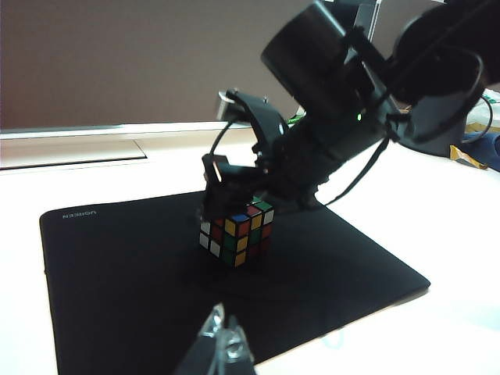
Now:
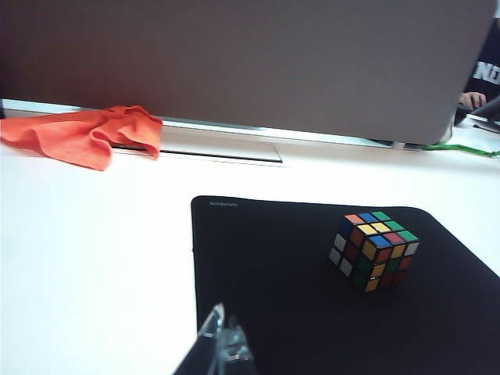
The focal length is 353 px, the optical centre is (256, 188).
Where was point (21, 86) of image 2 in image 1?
out of view
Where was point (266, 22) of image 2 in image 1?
[97, 12]
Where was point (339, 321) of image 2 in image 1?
[211, 301]
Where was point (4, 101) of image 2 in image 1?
out of view
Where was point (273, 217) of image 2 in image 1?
[138, 216]
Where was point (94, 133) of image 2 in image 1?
out of view
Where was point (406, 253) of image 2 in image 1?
[265, 222]
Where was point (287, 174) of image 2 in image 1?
[153, 169]
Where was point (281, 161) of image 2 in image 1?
[146, 156]
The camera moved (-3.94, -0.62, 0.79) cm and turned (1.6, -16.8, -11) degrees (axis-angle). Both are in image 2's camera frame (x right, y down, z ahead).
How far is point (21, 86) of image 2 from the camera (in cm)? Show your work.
Match in image 1: out of view, so can't triangulate
Depth ≈ 61.0 cm
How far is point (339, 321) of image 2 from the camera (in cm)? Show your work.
Match in image 1: (211, 301)
Lens distortion: small
Without the rotation = (211, 301) rotated by (-1.6, 16.8, 11) degrees = (293, 311)
Disparity in x = 293 - 339 = -46 px
Pixels from centre = 293 - 256 = 37 px
Depth = (focal length × move right - pixels from centre × move ahead) / disparity = (353 × (-3.94) - 37 × 0.79) / (-46) = (-1390.82 - 29.23) / (-46) = -1420.05 / (-46) = 30.9 cm
